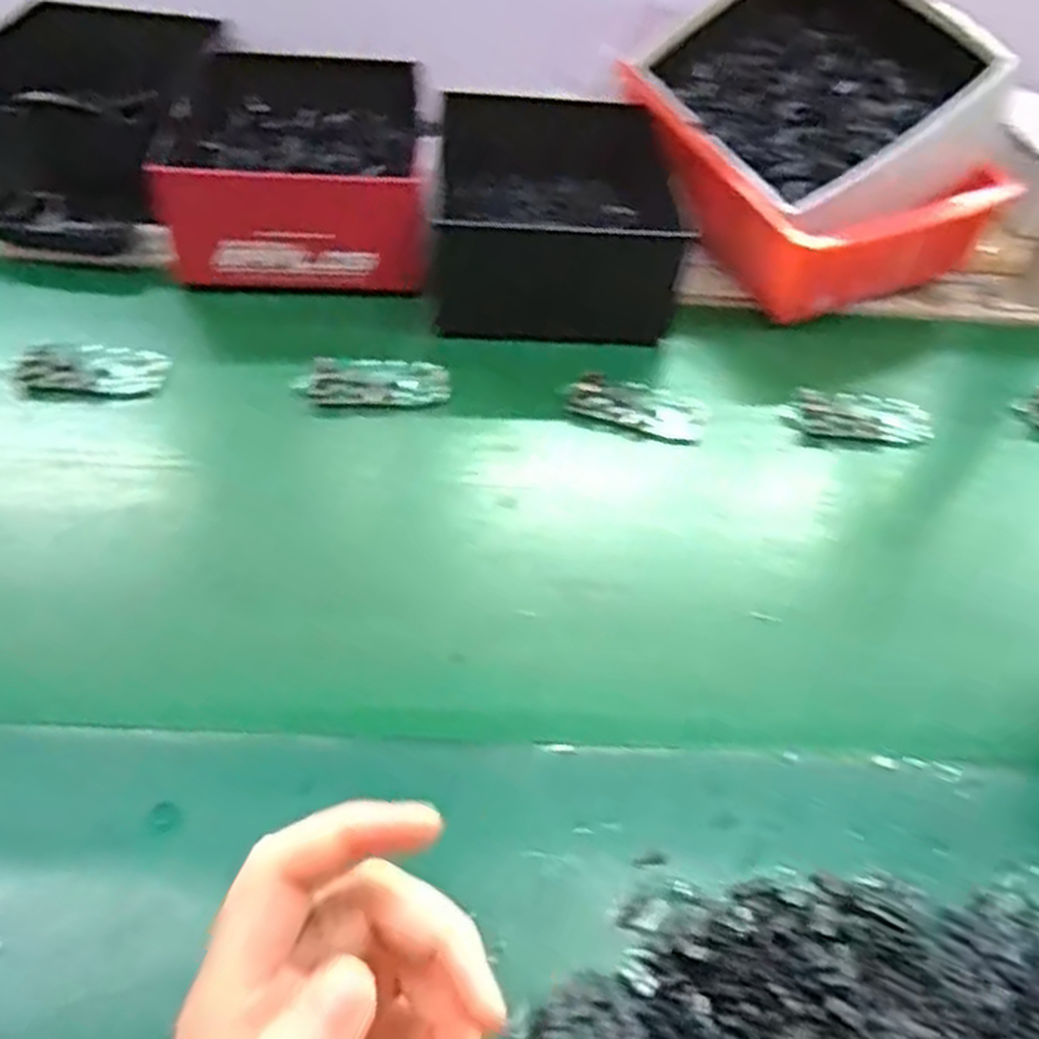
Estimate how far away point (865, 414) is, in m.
0.635
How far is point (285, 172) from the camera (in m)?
0.699
